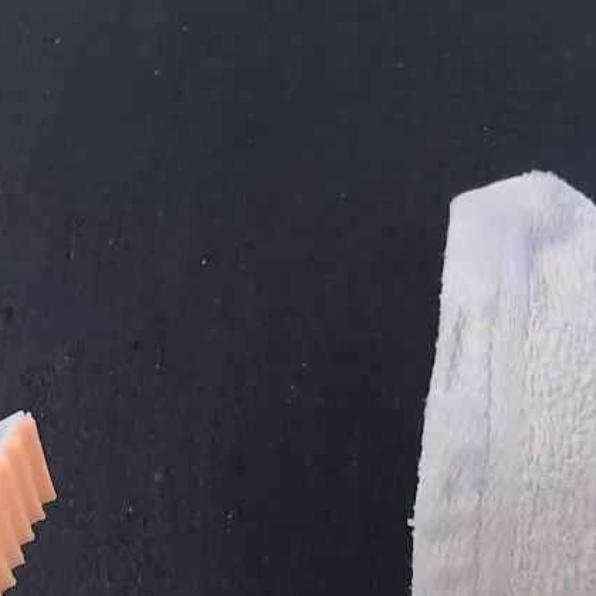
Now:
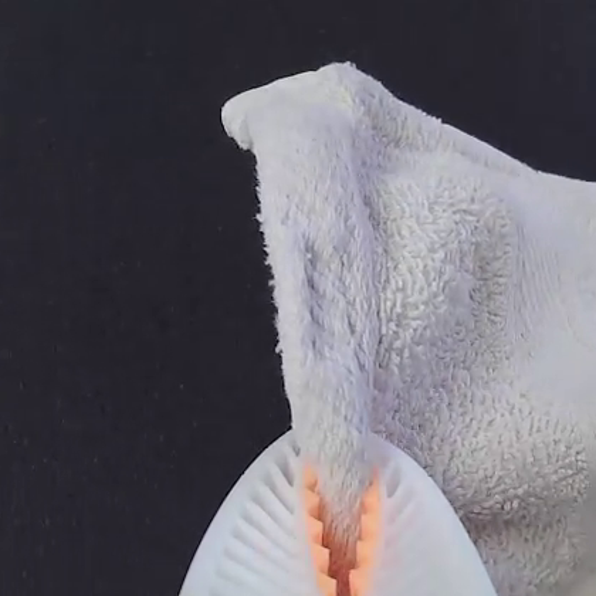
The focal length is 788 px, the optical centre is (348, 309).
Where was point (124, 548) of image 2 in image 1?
out of view
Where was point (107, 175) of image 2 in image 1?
[266, 568]
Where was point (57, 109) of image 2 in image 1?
[182, 468]
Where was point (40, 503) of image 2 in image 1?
out of view
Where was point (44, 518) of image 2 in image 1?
out of view
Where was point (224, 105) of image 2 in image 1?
[422, 459]
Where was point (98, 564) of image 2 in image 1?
out of view
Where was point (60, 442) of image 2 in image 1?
out of view
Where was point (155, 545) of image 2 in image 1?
out of view
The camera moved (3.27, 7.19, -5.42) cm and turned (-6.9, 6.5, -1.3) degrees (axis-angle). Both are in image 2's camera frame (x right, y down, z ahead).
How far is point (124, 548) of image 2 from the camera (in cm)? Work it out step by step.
Same point in image 1: out of view, so can't triangulate
Depth by eye ≈ 18.7 cm
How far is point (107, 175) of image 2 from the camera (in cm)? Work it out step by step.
Same point in image 1: (266, 568)
Lens distortion: too large to triangulate
Depth by eye ≈ 20.9 cm
